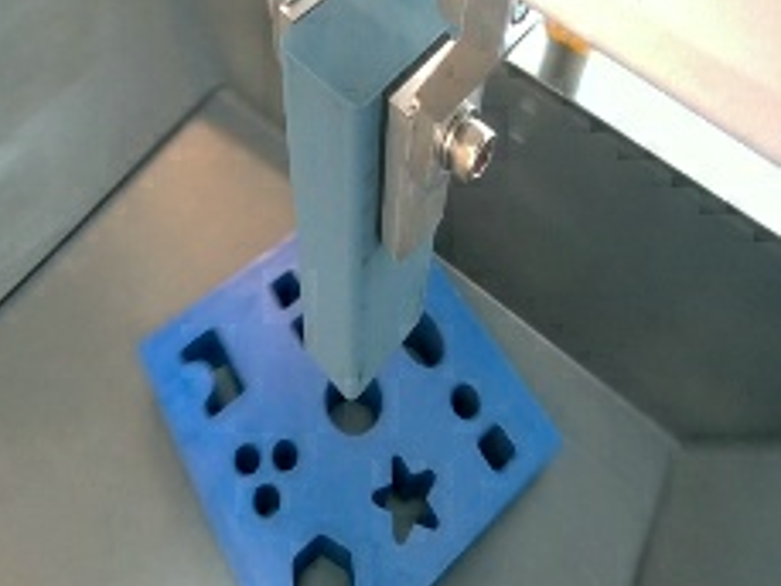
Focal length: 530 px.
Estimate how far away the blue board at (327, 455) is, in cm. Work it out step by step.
Real size ~ 22.8 cm
Endpoints: (215, 535), (490, 341)
Apparent size = sqrt((490 - 215)**2 + (535 - 341)**2) = 337 px
Distance = focal length * real size / apparent size = 530 * 22.8 / 337 = 35.9 cm
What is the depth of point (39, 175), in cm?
48.2
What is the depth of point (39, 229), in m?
0.49
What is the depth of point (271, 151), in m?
0.56
